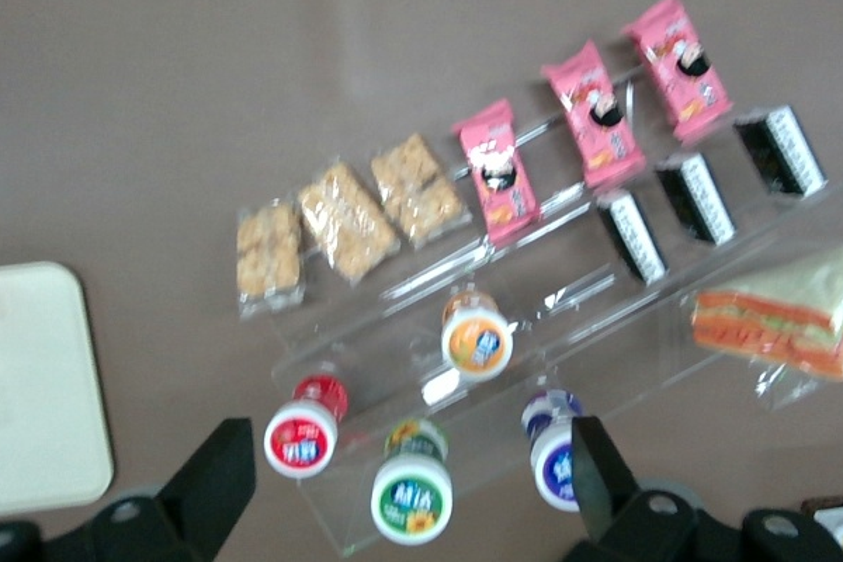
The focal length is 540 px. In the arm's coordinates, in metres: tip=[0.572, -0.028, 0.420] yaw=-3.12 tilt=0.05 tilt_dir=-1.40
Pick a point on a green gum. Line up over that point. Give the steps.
Green gum: at (413, 496)
Spot straight below the gripper: (448, 257)
Gap right in the picture: about -0.023 m
Gap up in the picture: about -0.137 m
Picture right, in the arm's axes = (cos(yaw), sin(yaw)) = (cos(-3.12), sin(-3.12)) = (-1.000, -0.022)
Picture up, in the arm's axes = (-sin(yaw), cos(yaw)) = (0.022, -1.000)
Move = gap right * picture right + gap up * picture up = -0.023 * (-1.000, -0.022) + (-0.137) * (0.022, -1.000) = (0.020, 0.138) m
Goal = tip + move = (0.572, -0.028) + (0.020, 0.138) = (0.592, 0.110) m
Length of the move = sqrt(0.020^2 + 0.138^2) = 0.139 m
Lined up already (within 0.02 m)? 0.139 >= 0.02, so no
